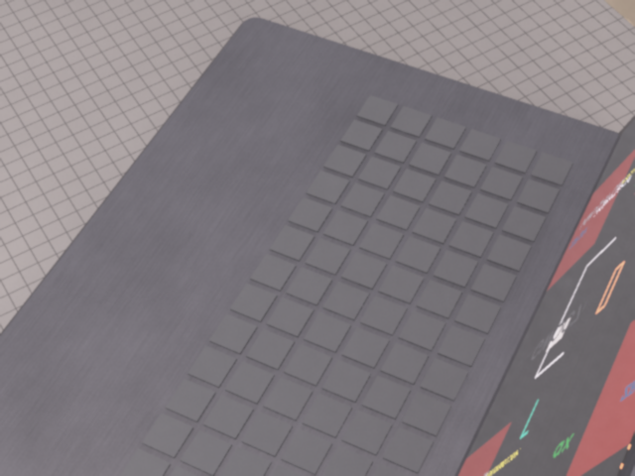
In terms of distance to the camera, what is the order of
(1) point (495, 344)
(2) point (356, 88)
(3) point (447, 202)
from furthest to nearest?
(2) point (356, 88) → (3) point (447, 202) → (1) point (495, 344)

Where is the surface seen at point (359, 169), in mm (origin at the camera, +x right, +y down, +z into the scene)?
(21, -34, 610)

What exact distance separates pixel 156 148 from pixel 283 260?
0.325ft

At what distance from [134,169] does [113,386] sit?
0.414 ft

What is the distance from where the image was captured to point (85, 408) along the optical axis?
0.53 meters

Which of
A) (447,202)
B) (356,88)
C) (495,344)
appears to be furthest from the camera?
(356,88)

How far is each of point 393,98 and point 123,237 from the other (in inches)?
6.25

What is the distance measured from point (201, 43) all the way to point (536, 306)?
254mm

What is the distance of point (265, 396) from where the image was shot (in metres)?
0.53

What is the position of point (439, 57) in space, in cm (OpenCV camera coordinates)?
(6.7, -9.9, 67.3)

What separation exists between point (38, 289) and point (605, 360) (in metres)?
0.29

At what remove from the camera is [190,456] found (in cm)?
51.6

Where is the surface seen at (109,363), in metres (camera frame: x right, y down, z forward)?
(-0.093, 0.056, 0.547)

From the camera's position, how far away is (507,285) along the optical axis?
0.56 m

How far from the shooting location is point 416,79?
646mm

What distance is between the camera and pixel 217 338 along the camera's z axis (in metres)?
0.55

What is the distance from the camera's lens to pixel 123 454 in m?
0.52

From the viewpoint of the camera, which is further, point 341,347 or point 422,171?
point 422,171

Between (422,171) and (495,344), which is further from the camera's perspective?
(422,171)

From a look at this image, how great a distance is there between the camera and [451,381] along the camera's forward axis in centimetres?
53.3

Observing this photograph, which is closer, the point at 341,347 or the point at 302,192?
the point at 341,347

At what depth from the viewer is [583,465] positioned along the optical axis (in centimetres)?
34.1

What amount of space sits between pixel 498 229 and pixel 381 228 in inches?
2.19
